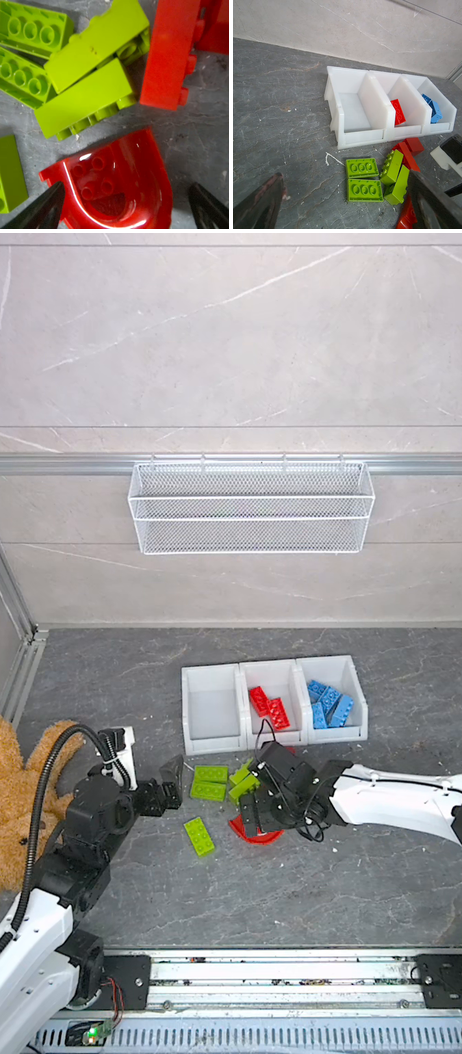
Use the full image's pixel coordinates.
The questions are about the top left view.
Query: Depth comparison between the surface at 172,142 and the surface at 141,18: which is farther?
Result: As for the surface at 172,142 and the surface at 141,18, the farther away is the surface at 172,142.
Query: Need depth of the surface at 62,120 from the camera. Give it in m.
Result: The range from the camera to the surface at 62,120 is 0.08 metres.
Query: ok so the surface at 115,60 and the surface at 125,124, which one is further away from the camera in this shot
Result: From the camera's viewpoint, the farther of the surface at 115,60 and the surface at 125,124 is the surface at 125,124.
Query: How much distance separates the camera from the surface at 160,141 (m)?
Result: In this image, the depth of the surface at 160,141 is roughly 0.10 metres.
Query: Range to the surface at 206,131 (m)?
Result: The surface at 206,131 is at a depth of 0.08 metres.
